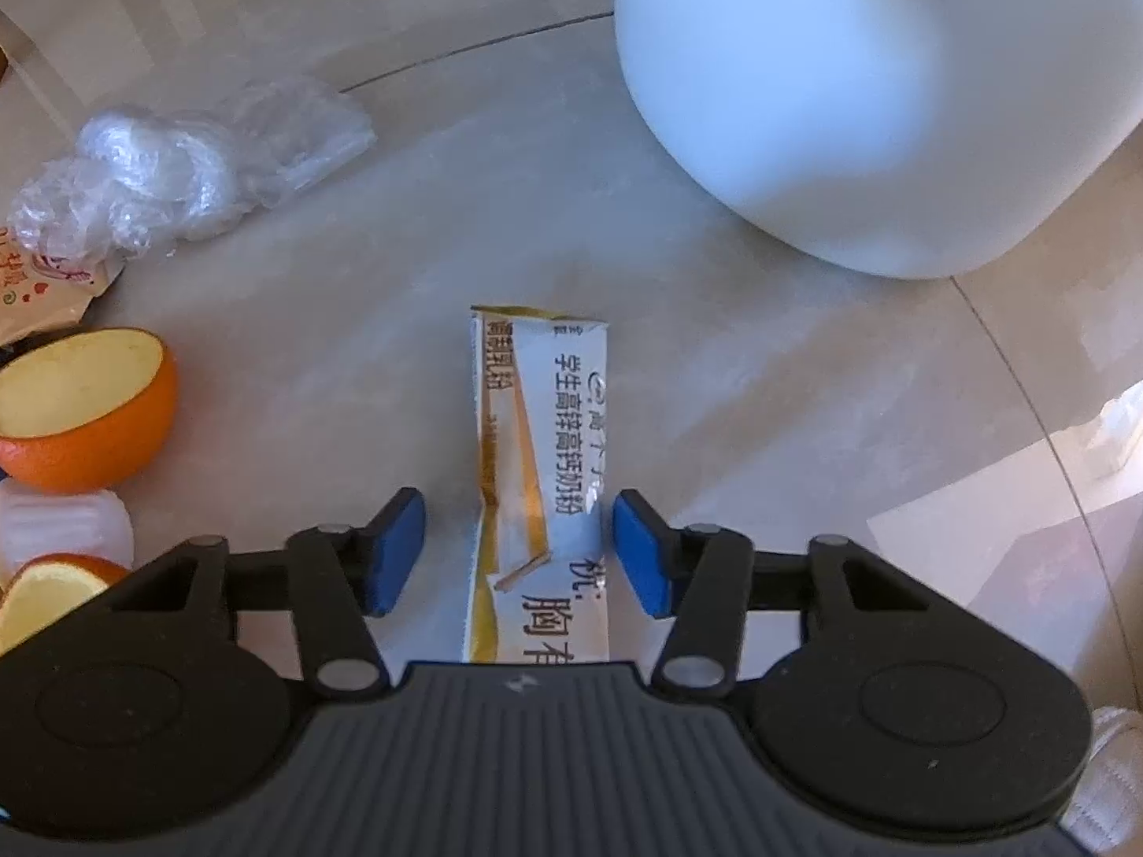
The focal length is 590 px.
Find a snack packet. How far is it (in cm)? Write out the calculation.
Position in the image: (538, 585)
Edges: (480, 485), (602, 487)
Size in the image = sqrt((602 - 480)^2 + (487 - 485)^2) = 122 px
True size ≈ 3.1 cm
Depth = focal length * true size / size in the image = 590 * 3.1 / 122 = 15.0 cm
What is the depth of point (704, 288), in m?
0.193
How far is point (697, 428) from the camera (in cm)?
17.3
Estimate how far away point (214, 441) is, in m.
0.170
